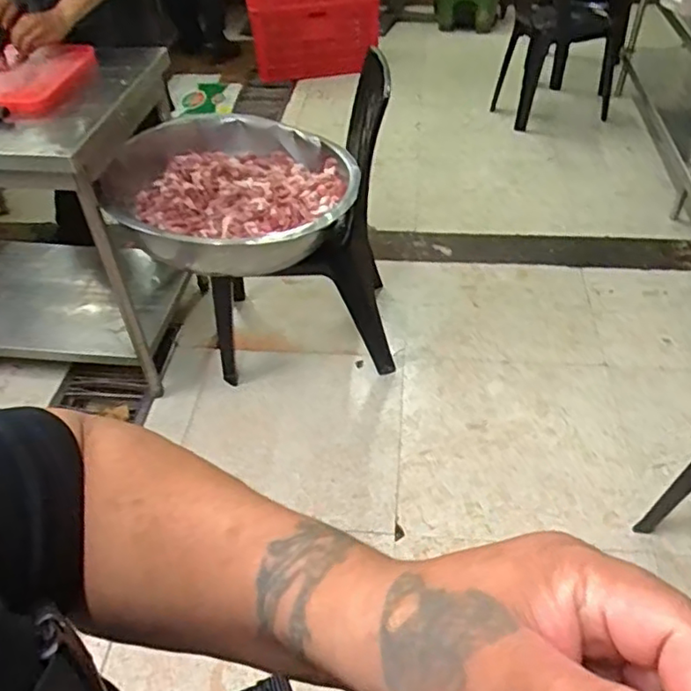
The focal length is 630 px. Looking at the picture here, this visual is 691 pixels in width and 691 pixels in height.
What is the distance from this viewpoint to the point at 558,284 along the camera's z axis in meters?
2.15

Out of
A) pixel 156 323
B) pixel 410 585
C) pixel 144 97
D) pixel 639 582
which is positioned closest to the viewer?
pixel 639 582

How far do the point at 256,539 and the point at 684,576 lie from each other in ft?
4.85

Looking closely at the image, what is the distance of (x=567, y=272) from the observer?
218.0 centimetres

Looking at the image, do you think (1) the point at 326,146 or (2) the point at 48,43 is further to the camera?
(1) the point at 326,146

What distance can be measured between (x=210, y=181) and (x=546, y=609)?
5.048ft

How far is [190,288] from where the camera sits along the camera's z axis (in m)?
2.02

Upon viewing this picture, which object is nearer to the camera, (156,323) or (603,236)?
(156,323)

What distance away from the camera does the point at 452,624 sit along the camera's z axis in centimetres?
20.1

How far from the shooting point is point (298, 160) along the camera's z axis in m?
1.74

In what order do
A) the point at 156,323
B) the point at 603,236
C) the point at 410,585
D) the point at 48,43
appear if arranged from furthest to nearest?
1. the point at 603,236
2. the point at 156,323
3. the point at 48,43
4. the point at 410,585

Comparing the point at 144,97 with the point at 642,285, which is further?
the point at 642,285

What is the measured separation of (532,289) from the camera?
2.17 metres

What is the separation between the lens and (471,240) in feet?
7.46

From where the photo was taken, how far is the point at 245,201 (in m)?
1.55

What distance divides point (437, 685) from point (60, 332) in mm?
1827

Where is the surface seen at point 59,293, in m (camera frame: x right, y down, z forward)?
(-0.844, -0.153, 1.853)

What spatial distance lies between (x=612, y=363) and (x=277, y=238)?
3.723ft

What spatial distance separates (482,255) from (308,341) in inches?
28.31

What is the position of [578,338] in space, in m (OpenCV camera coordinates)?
(0.738, -0.022, 1.988)

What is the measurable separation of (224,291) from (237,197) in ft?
0.86

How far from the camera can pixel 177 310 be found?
6.683 ft

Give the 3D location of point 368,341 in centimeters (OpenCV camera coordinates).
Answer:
(6.7, -1.3, 183.8)
